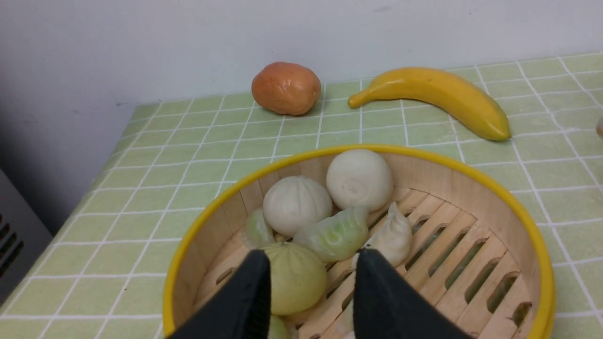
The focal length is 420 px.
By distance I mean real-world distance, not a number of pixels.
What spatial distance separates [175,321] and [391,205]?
0.540ft

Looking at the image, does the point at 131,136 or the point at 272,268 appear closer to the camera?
the point at 272,268

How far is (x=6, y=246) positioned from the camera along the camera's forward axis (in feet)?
1.850

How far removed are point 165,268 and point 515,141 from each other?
1.099ft

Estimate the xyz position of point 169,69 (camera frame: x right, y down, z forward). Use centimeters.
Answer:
(-18.2, -14.2, 57.7)

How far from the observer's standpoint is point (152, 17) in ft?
1.737

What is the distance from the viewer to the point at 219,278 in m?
0.324

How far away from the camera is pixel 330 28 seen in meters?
0.520

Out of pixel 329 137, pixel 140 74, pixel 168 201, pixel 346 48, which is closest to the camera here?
pixel 168 201

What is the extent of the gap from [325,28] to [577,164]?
1.016 ft

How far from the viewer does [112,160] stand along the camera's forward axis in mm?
500

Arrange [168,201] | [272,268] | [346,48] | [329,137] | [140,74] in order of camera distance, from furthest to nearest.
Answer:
[140,74] → [346,48] → [329,137] → [168,201] → [272,268]

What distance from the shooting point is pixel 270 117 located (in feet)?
1.711

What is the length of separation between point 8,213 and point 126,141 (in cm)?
20.7

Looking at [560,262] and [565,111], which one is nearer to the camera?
[560,262]

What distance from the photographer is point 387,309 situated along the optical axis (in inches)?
3.32

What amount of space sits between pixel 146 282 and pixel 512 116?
1.246 ft

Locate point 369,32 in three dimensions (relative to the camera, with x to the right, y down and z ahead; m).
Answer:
(0.080, -0.174, 0.519)

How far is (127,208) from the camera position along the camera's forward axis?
421 millimetres

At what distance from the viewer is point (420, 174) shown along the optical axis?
13.45 inches

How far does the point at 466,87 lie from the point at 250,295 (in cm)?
40.3

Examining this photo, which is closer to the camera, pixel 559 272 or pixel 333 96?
pixel 559 272

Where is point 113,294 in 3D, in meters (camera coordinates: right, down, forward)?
(-0.149, 0.094, 0.335)
